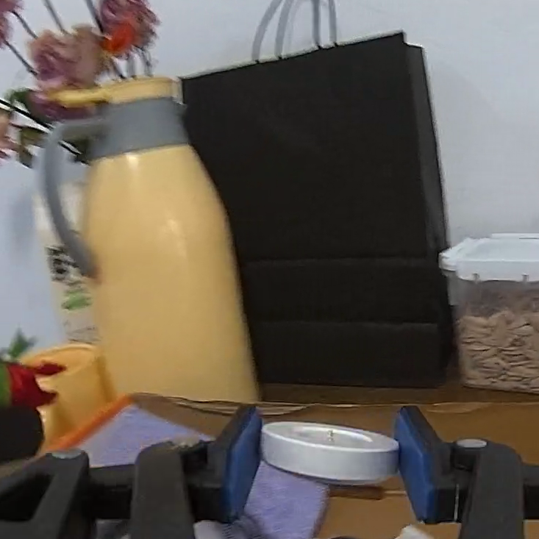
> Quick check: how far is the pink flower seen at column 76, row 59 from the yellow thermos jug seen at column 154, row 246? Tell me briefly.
That's roughly 8.5 in.
